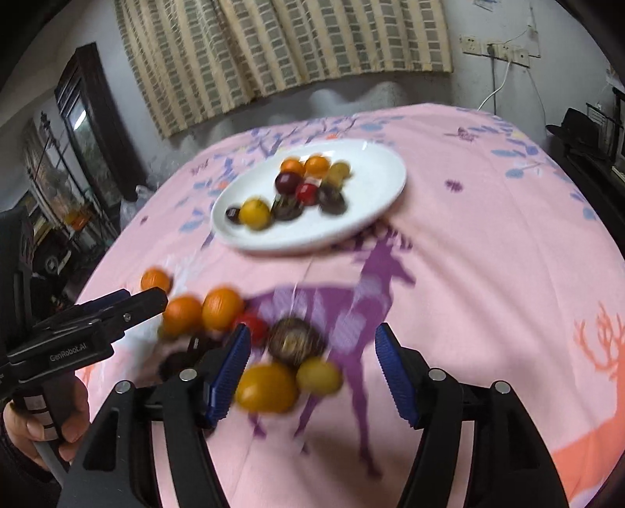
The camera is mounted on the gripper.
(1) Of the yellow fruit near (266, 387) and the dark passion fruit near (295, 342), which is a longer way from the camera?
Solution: the dark passion fruit
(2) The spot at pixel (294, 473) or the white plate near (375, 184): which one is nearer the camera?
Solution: the spot at pixel (294, 473)
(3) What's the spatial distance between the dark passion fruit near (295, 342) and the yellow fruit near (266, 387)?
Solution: approx. 0.040 metres
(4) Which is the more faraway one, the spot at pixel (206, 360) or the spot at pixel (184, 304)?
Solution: the spot at pixel (184, 304)
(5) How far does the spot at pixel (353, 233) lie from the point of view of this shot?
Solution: approx. 0.221 metres
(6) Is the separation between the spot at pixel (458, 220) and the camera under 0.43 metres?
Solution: yes
